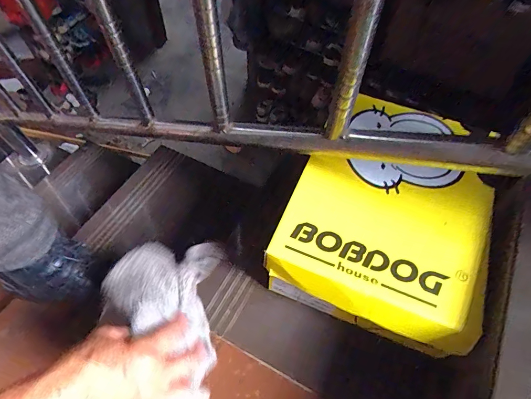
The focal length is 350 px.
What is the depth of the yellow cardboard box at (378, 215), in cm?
44.8
